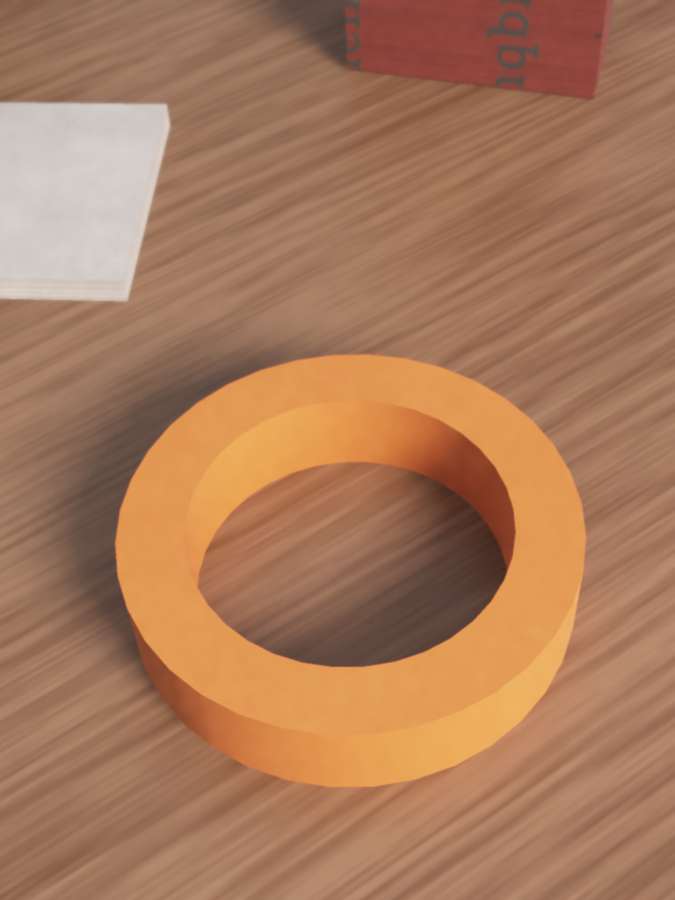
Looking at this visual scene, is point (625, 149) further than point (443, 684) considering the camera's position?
Yes

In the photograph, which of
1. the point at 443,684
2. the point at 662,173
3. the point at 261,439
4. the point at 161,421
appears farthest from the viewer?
the point at 662,173

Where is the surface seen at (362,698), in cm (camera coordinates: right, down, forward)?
(0.5, 5.2, 27.5)

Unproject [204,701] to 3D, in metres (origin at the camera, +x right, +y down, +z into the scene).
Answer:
(-0.028, 0.053, 0.279)

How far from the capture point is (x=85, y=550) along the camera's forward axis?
331 millimetres

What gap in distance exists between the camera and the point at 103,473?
1.139 feet

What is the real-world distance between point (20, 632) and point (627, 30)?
303mm

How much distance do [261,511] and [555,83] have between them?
0.643 feet

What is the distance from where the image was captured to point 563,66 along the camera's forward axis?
43.5cm

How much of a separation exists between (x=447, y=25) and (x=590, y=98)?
0.176ft

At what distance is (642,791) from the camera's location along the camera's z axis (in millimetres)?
285

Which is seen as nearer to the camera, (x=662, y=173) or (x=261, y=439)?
(x=261, y=439)

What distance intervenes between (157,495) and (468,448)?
76 mm

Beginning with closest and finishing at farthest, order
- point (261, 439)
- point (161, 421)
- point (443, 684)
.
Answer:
point (443, 684), point (261, 439), point (161, 421)

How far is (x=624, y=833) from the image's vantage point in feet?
0.915

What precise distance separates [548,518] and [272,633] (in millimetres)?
71

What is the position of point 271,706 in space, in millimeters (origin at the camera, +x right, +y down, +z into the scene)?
(-14, 53, 274)

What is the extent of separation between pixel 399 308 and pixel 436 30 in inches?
4.47

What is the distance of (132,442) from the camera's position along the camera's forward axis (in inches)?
13.92

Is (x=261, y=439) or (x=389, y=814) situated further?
(x=261, y=439)

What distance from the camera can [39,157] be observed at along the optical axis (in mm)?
420

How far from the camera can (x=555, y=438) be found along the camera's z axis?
1.145 ft

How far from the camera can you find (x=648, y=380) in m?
0.361
